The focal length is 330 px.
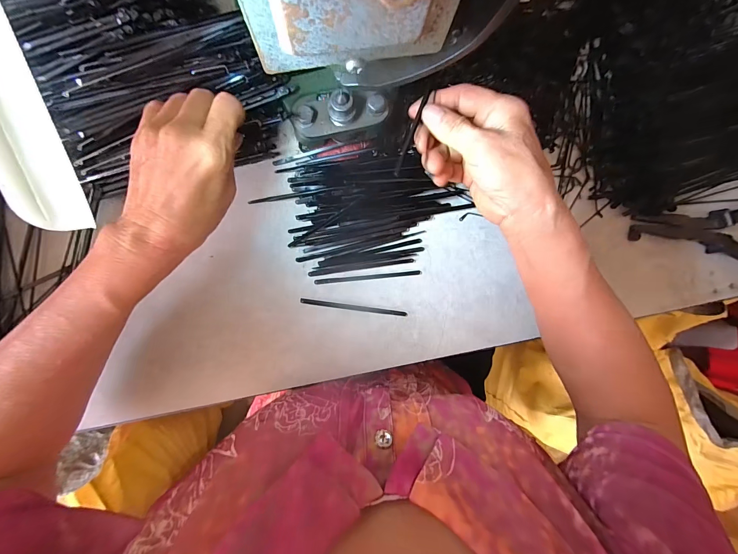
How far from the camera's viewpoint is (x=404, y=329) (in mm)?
310

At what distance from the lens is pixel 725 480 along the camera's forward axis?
1.987ft

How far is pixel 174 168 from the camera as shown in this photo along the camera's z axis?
0.659 ft

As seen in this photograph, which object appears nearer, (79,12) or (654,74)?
(79,12)

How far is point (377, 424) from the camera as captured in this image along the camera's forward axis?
0.776 ft

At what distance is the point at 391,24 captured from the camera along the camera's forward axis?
0.138 m

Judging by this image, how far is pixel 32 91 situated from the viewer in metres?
0.097

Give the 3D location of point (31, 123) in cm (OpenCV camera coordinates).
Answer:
(-9.7, -4.4, 9.3)

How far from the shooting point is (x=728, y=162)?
1.079 ft

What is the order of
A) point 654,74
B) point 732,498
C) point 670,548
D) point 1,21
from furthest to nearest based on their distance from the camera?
point 732,498
point 654,74
point 670,548
point 1,21

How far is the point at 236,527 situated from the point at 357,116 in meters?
0.293

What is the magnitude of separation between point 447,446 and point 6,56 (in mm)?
263

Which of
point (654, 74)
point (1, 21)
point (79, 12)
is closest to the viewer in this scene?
point (1, 21)

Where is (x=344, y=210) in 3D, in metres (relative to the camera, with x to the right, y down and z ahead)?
(-0.022, -0.061, 0.300)

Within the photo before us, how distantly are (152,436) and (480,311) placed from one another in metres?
0.853

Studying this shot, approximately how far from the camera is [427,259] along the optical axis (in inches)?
12.42

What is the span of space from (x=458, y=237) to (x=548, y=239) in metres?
0.100

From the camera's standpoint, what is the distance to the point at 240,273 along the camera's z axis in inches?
11.95

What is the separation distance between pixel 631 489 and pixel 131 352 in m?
0.391

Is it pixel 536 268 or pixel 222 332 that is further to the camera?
pixel 222 332

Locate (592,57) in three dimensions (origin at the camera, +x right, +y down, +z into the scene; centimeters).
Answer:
(22.5, -22.0, 32.7)

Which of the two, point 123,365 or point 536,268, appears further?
point 123,365

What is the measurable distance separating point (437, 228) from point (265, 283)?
0.564ft
